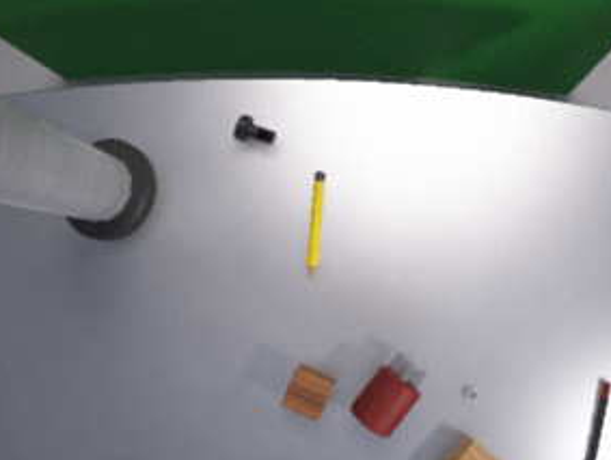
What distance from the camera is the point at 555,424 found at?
0.426 m

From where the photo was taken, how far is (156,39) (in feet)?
3.263

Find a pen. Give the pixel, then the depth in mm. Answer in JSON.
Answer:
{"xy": [316, 223], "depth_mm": 461}

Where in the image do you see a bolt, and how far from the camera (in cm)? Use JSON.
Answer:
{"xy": [253, 130], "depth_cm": 46.9}

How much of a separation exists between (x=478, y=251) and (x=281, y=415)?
0.215 meters

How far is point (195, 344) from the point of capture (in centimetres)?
47.5

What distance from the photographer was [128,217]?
474mm

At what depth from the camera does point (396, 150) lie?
0.469 meters

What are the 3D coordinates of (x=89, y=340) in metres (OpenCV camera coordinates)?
(-0.201, 0.094, 0.489)

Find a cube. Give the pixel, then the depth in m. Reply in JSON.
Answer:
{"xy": [309, 391], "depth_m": 0.425}

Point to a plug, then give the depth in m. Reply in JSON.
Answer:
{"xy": [387, 398], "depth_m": 0.408}

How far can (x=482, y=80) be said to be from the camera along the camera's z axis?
41.92 inches

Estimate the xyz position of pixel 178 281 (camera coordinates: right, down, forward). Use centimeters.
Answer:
(-11.1, 4.3, 48.2)

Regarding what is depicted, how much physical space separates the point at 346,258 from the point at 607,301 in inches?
8.98

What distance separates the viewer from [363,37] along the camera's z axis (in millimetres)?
941

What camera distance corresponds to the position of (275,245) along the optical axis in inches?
18.65
